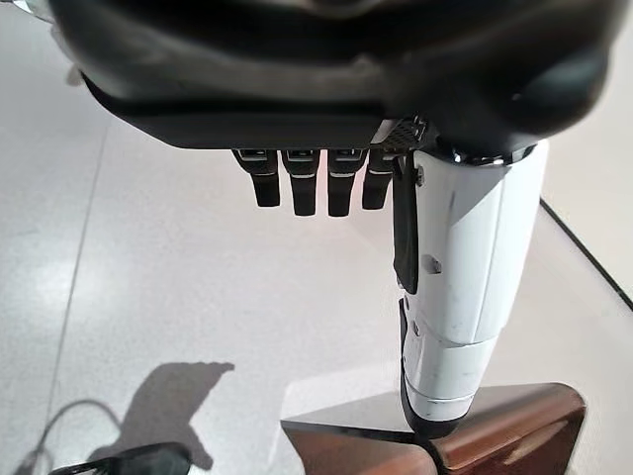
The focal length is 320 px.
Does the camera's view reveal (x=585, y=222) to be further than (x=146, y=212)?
Yes

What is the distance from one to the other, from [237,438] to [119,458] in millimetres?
170

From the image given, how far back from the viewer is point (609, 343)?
1230 mm

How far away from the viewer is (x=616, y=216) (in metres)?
1.458

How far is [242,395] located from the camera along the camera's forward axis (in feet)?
1.884

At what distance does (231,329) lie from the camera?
63.8cm

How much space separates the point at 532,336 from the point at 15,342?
1.308 meters

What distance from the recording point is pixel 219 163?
0.898m

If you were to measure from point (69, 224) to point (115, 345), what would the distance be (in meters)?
0.271

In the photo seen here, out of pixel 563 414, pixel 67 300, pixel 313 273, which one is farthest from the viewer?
pixel 313 273

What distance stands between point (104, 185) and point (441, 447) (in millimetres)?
789

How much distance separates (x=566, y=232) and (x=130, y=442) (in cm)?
195.7

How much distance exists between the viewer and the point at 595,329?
4.101 feet

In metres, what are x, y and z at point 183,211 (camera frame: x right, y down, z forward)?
(-0.336, -0.050, 0.757)

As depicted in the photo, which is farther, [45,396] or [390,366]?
[390,366]

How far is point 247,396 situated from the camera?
0.576 metres

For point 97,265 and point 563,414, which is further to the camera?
point 97,265

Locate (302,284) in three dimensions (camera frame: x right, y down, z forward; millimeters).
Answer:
(-58, 126, 773)

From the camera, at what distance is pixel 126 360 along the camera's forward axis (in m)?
0.533

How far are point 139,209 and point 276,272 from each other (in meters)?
0.333

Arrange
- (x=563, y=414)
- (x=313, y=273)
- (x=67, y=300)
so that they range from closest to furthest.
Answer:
(x=563, y=414) → (x=67, y=300) → (x=313, y=273)

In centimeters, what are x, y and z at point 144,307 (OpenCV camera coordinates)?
(-33.6, 13.9, 59.5)

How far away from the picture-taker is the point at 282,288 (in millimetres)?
744
